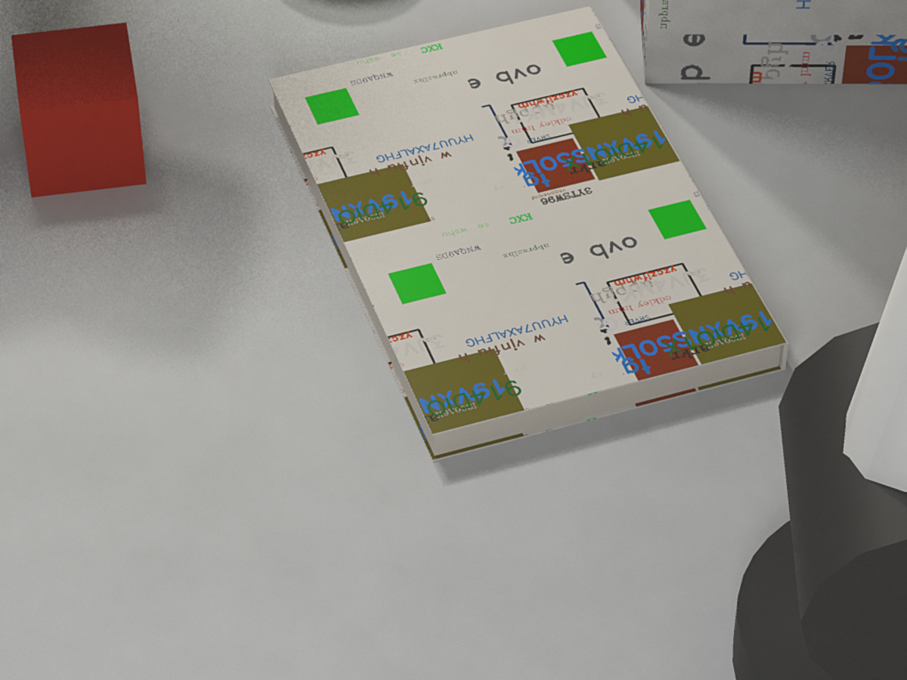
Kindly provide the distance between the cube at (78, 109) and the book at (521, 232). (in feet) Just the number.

0.7

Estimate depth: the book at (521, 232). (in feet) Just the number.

4.4

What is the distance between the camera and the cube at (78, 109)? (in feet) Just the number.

4.5

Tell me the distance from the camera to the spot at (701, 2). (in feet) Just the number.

4.6

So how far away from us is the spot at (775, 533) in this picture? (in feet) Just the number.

4.0

